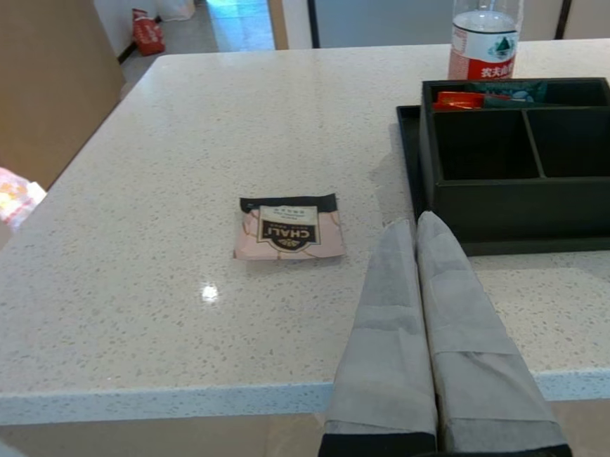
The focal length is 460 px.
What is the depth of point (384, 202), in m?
0.431
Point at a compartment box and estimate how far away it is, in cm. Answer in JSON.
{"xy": [531, 170], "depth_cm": 35.8}
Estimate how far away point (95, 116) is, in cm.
243.4
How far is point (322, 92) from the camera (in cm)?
61.2
